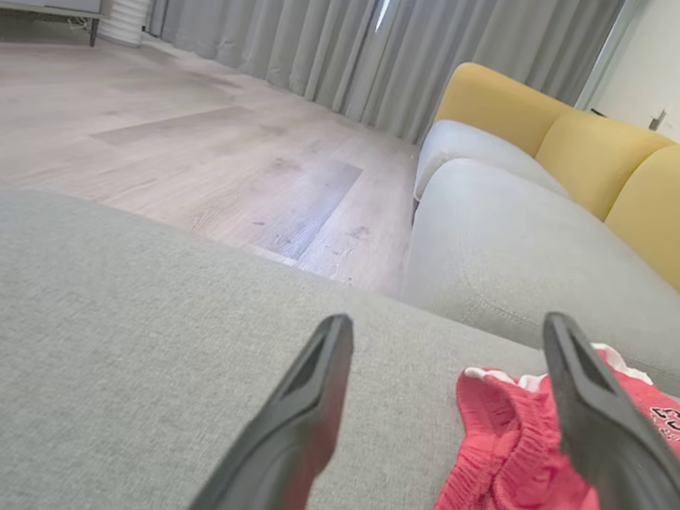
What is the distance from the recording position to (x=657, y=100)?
6.857ft

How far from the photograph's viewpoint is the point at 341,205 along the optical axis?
179.4 cm

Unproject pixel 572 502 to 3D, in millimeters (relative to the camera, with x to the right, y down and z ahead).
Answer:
(112, 122, 214)

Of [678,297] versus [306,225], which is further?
[306,225]

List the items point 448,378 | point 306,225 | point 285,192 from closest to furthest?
point 448,378 < point 306,225 < point 285,192

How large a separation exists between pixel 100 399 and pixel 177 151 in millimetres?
1592

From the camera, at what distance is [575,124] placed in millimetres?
2195

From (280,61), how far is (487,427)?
361.5cm

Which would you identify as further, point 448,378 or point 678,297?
point 678,297

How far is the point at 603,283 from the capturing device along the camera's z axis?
2.403 feet

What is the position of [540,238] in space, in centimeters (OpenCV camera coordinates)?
(36.6, -3.3, 85.5)

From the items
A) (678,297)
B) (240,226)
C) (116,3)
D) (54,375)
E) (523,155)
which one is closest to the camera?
(54,375)

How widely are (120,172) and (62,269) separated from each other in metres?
1.196

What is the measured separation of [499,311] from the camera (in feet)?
1.965

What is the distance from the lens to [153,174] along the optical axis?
149.4 centimetres

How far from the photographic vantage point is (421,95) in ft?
11.319

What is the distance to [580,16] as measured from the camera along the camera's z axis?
308.8 cm

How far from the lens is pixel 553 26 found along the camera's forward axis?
10.308 ft

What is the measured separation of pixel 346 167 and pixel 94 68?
1.108 meters

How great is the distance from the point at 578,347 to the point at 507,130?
277.0 centimetres

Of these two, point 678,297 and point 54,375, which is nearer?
point 54,375

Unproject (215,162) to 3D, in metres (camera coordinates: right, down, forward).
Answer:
(-0.398, -0.300, 1.749)

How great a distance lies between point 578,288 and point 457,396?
18.85 inches
